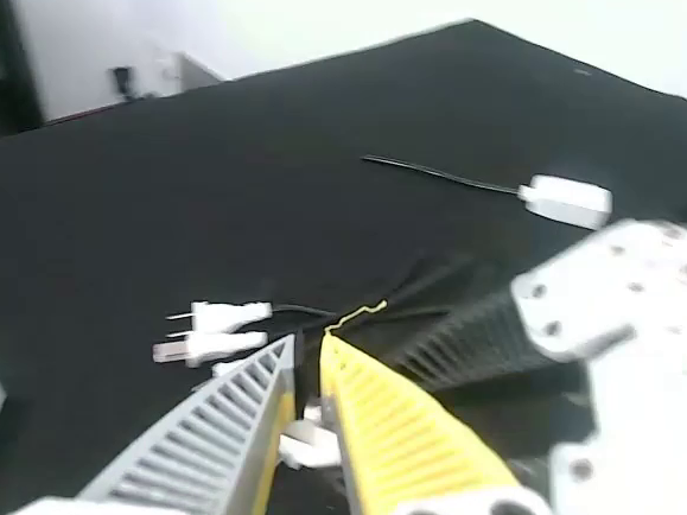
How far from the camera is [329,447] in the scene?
266 mm

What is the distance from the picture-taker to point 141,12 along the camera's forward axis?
1.249 metres

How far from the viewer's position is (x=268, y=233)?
393 millimetres

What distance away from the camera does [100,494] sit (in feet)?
0.263

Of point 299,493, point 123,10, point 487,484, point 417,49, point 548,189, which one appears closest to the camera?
point 487,484

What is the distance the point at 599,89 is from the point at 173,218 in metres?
0.515

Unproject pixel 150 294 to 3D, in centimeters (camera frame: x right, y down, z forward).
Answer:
(-12.2, 2.4, 33.9)

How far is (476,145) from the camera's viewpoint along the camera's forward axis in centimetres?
51.3

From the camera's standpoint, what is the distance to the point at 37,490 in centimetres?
24.2

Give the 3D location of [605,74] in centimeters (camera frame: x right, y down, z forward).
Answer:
(32.4, -22.7, 67.1)

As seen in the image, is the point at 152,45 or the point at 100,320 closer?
the point at 100,320

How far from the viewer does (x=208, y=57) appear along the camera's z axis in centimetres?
115.6

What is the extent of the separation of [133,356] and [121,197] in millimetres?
159

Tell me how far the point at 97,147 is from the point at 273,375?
41.5 cm

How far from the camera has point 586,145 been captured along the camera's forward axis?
529mm

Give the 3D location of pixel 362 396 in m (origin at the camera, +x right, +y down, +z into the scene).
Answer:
(0.004, 0.029, 0.112)

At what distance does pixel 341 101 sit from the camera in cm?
56.4

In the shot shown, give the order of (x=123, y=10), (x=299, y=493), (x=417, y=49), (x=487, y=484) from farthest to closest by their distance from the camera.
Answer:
(x=123, y=10) > (x=417, y=49) > (x=299, y=493) > (x=487, y=484)

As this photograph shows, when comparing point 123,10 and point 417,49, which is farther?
point 123,10

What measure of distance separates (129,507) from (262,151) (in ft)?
1.396

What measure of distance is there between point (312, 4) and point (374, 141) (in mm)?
524

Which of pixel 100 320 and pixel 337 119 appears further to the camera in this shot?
pixel 337 119

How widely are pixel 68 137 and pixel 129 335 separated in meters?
0.248
